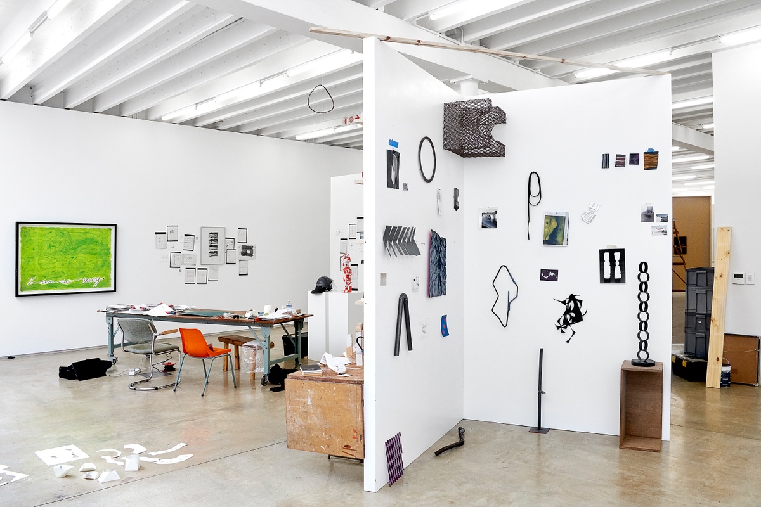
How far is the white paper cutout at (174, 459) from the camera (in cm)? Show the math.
Edges: (155, 463), (192, 456)
Real span: about 28.9 cm
Span in the image = sqrt((192 - 155)^2 + (463 - 456)^2) = 38 px
Focal length: about 570 px
Distance = focal length * real span / span in the image = 570 * 28.9 / 38 = 433.5 cm
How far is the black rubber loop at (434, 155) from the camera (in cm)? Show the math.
Edges: (425, 136), (428, 182)
Real span: about 39.3 cm
Span in the image = sqrt((428 - 425)^2 + (182 - 136)^2) = 46 px
Distance = focal length * real span / span in the image = 570 * 39.3 / 46 = 487.0 cm
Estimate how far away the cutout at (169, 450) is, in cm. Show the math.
Edges: (150, 455), (186, 443)
Real span: about 31.2 cm
Span in the image = sqrt((186 - 150)^2 + (455 - 443)^2) = 38 px
Distance = focal length * real span / span in the image = 570 * 31.2 / 38 = 468.0 cm
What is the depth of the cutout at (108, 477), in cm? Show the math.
Edges: (97, 480), (119, 476)
Real span: about 16.3 cm
Span in the image = sqrt((119 - 97)^2 + (480 - 476)^2) = 22 px
Distance = focal length * real span / span in the image = 570 * 16.3 / 22 = 422.3 cm
